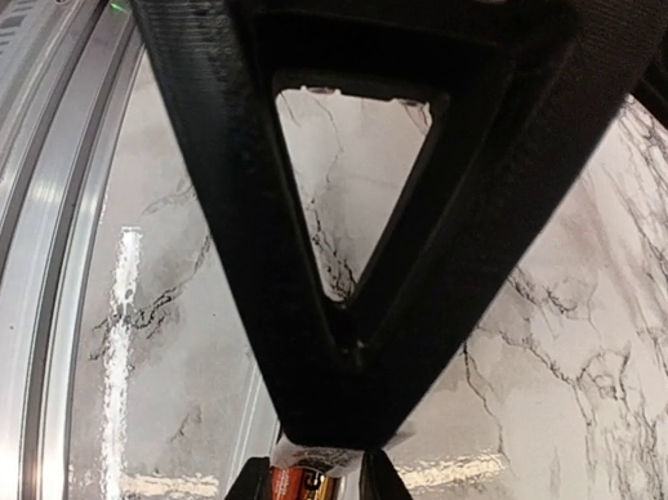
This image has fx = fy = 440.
At what distance from the camera does point (471,471) appear? Measure in centimetres. Just the number.

15.0

At what distance from the camera does point (102,303) appear? Measure in centimetres. Just the number.

15.4

At what distance from the camera does point (467,385) appear? Measure in centimetres. Just the number.

16.7

At what distance from the camera does point (156,365) appear? Measure in centimetres. Just the number.

14.8

At what distance from the camera does point (254,445) appear? Measure in centimetres. Just the number.

14.1

At what distance from the camera does point (317,455) appear? Measure in centimetres. Just the number.

12.3

how far away is point (216,157) from the camera in this shot
Measure in centimetres. Just the number.

4.6

